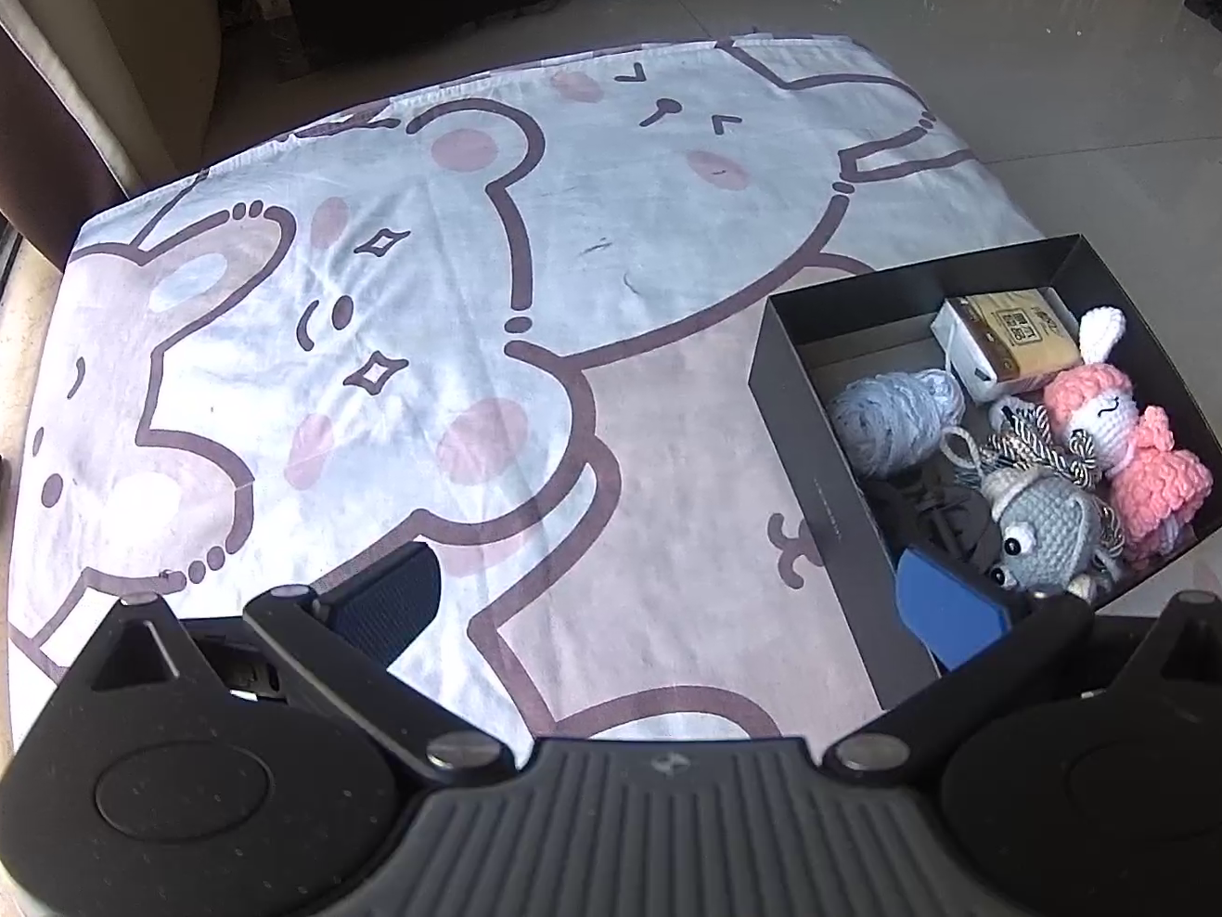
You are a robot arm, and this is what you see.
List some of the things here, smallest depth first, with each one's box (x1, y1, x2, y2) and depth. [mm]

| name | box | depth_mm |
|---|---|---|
| gray crochet toy | [981, 466, 1101, 602] | 241 |
| pink crochet bunny | [1043, 307, 1213, 562] | 256 |

